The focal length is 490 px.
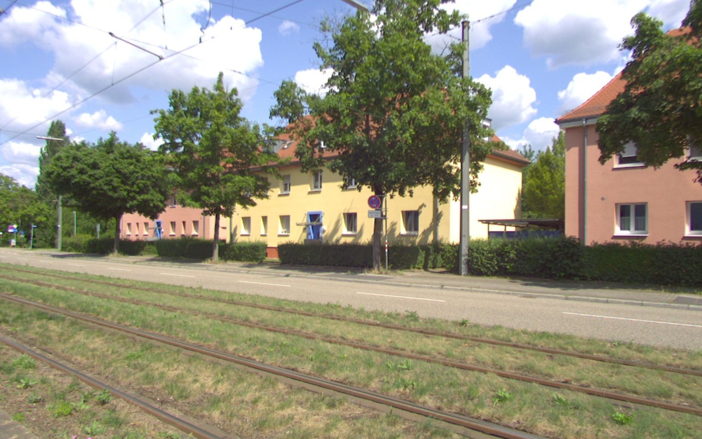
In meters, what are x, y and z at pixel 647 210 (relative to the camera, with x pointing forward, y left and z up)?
(20.81, -12.33, 0.38)

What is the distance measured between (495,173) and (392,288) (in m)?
15.1

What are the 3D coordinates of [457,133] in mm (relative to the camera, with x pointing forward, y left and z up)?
(20285, -4349, 3430)

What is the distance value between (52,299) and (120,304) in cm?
222

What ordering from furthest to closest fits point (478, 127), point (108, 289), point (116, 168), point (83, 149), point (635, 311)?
1. point (83, 149)
2. point (116, 168)
3. point (478, 127)
4. point (108, 289)
5. point (635, 311)

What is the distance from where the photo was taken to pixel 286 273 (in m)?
25.3

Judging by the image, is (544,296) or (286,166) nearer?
(544,296)

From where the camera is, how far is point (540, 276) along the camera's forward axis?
19.2 m

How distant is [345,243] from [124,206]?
768 inches

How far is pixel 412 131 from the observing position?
19.9m

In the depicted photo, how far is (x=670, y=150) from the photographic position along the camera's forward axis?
49.0 feet

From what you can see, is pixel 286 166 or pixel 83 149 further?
pixel 83 149

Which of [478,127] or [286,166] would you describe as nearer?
[478,127]

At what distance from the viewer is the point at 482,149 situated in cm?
2173

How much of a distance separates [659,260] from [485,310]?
340 inches

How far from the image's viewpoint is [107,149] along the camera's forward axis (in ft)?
132

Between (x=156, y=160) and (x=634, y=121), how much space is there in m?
25.4

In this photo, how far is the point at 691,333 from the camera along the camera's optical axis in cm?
868

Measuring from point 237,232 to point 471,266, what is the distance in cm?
2253

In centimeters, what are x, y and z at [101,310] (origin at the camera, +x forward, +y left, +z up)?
(979, 512, -181)

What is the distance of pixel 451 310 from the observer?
37.7 feet

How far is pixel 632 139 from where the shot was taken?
609 inches

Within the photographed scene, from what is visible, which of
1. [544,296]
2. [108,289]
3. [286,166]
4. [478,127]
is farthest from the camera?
[286,166]
